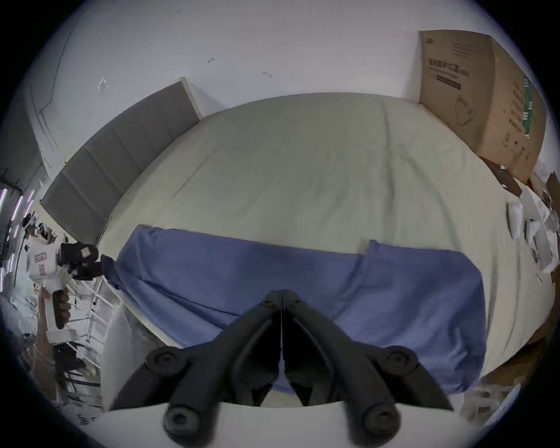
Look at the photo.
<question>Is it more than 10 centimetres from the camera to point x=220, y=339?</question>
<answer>no</answer>
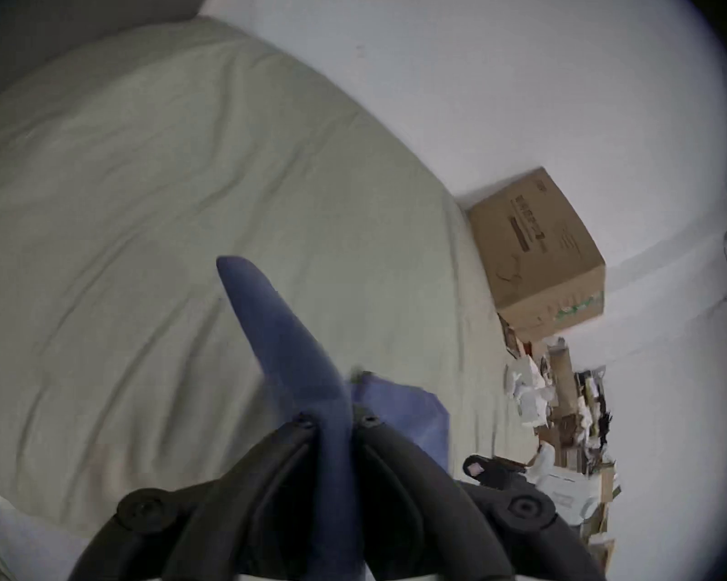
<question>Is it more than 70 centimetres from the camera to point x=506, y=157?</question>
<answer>yes</answer>
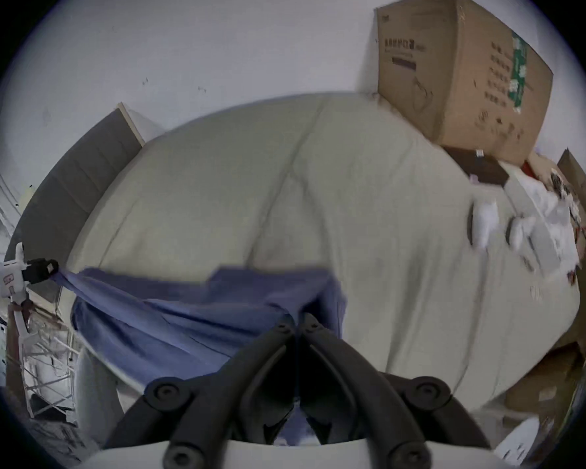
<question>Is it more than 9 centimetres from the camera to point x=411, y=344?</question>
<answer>yes</answer>
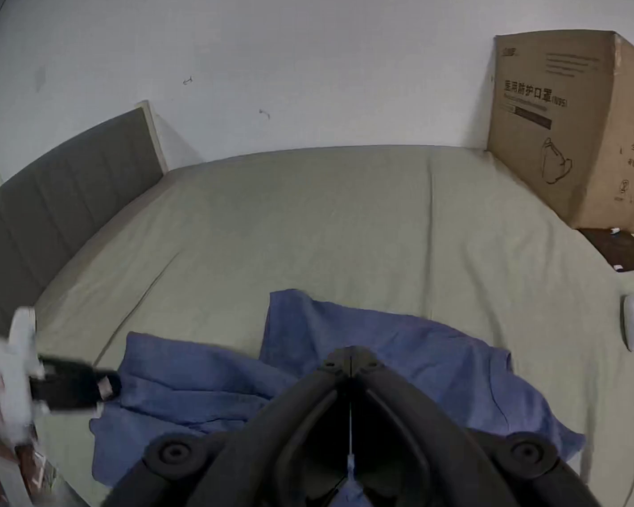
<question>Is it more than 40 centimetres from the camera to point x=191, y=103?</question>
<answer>yes</answer>
